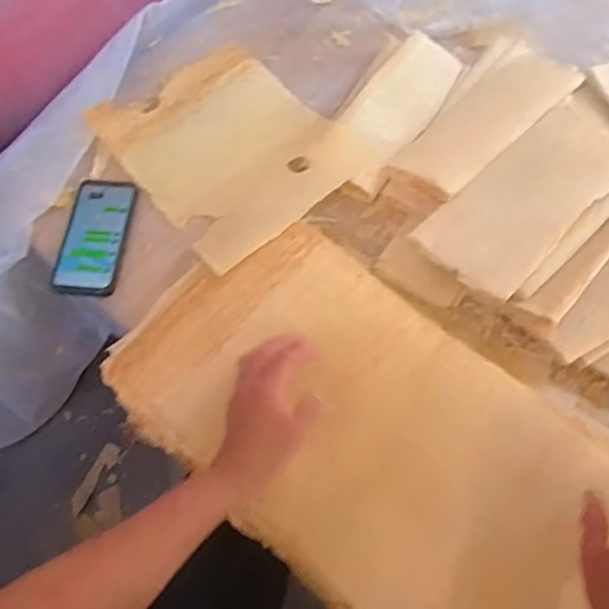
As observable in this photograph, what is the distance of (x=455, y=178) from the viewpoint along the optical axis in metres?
0.691

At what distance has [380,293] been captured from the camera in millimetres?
641

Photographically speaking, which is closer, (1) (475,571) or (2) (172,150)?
(1) (475,571)

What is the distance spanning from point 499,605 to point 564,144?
0.523 m

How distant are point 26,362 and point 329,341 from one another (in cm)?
42.9

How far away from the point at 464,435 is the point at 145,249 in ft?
1.458

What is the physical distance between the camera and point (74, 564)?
0.408 meters

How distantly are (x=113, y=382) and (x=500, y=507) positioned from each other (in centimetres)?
41.8

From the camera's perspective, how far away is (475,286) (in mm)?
653

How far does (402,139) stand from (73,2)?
1.618 feet

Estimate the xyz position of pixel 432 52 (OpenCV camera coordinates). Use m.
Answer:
(0.187, -0.369, 0.828)

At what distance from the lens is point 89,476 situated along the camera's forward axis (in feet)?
3.565

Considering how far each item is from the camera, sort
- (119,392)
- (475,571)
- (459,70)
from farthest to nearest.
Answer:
(459,70) → (119,392) → (475,571)

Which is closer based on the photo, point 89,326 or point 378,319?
point 378,319

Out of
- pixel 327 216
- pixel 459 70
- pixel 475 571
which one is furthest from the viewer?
pixel 459 70

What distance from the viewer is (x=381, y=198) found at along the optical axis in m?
0.742

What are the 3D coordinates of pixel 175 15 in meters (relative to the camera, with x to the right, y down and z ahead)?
(-0.195, -0.435, 0.851)

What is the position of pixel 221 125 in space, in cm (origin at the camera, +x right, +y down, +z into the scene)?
(-11.8, -25.4, 80.3)

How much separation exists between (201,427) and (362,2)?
72.7cm

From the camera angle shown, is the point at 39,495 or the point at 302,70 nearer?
the point at 302,70

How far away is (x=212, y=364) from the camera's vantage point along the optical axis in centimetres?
61.2

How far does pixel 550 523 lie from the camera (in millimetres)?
526

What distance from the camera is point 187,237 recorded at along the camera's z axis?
73.4cm
